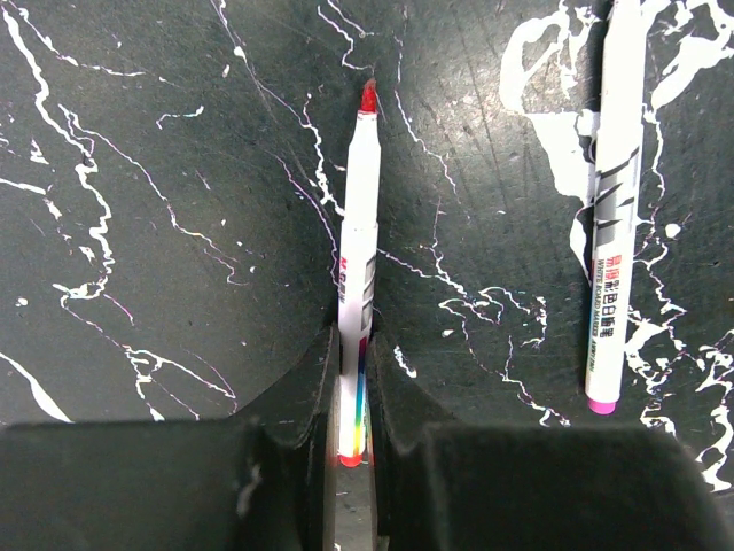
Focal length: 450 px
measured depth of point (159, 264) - 5.3 inches
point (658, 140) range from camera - 4.5 inches
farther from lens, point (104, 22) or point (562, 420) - Point (562, 420)
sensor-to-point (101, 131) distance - 4.5 inches
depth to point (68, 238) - 5.1 inches
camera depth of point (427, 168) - 4.7 inches
